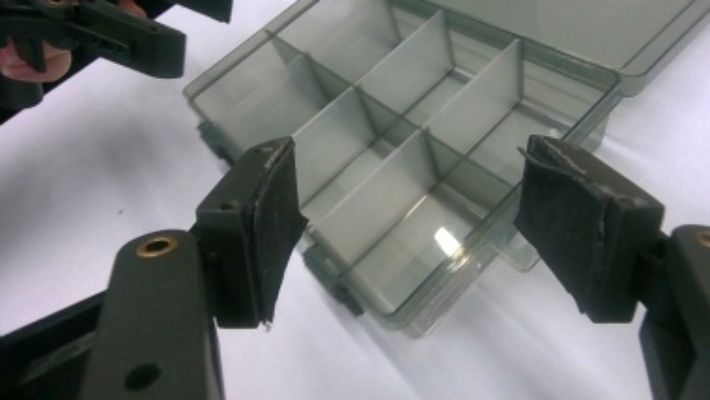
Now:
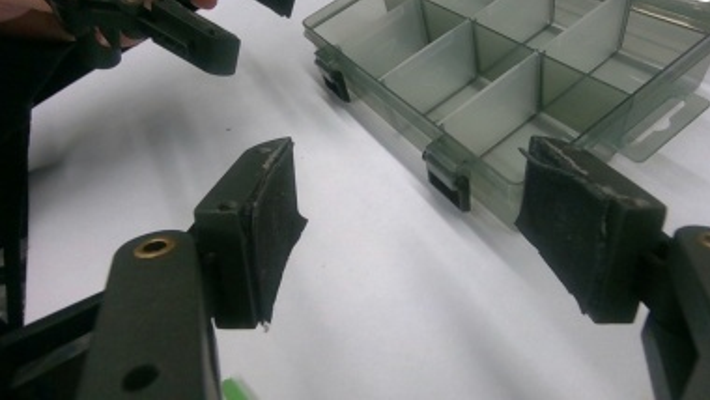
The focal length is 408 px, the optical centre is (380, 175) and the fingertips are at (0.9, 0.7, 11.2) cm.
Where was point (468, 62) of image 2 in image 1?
[363, 126]
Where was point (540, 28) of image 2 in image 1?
[444, 74]
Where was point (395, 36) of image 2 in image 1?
[281, 102]
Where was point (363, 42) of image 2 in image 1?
[246, 112]
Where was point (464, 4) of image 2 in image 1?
[361, 53]
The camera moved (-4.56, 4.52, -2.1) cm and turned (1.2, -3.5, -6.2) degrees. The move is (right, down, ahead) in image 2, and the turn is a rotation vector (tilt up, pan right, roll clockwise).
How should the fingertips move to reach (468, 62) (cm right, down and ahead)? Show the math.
Match in image 1: (363, 126)
Lens distortion: small
Corrected for the turn = (363, 126) rotated by (-1.2, 3.5, 6.2) degrees = (393, 134)
Parallax in x = 393 - 468 = -75 px
Pixels from centre = 393 - 380 = 13 px
Depth = (focal length × move right - pixels from centre × move ahead) / parallax = (408 × (-4.56) - 13 × (-2.1)) / (-75) = (-1860.48 - (-27.3)) / (-75) = -1833.18 / (-75) = 24.4 cm
Right of the camera = (x - centre x) × depth / focal length = (468 - 380) × 24.4 / 408 = 5.3 cm
Down from the camera = (y - centre y) × depth / focal length = (62 - 175) × 24.4 / 408 = -6.8 cm
From the fingertips = (right, down, depth) - fingertips = (5.3, -6.8, 24.4) - (0.9, 0.7, 11.2) = (4.4, -7.5, 13.2) cm
Between the fingers? no
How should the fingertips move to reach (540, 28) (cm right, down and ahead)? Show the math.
Match in image 1: (444, 74)
Lens distortion: small
Corrected for the turn = (444, 74) rotated by (-1.2, 3.5, 6.2) degrees = (480, 91)
Parallax in y = 91 - 28 = 63 px
Pixels from centre = 91 - 175 = -84 px
Depth = (focal length × move down - pixels from centre × move ahead) / parallax = (408 × 4.52 - (-84) × (-2.1)) / 63 = (1844.16 - 176.4) / 63 = 1667.76 / 63 = 26.5 cm
Right of the camera = (x - centre x) × depth / focal length = (540 - 380) × 26.5 / 408 = 10.4 cm
Down from the camera = (y - centre y) × depth / focal length = (28 - 175) × 26.5 / 408 = -9.5 cm
From the fingertips = (right, down, depth) - fingertips = (10.4, -9.5, 26.5) - (0.9, 0.7, 11.2) = (9.5, -10.2, 15.3) cm
Between the fingers? no
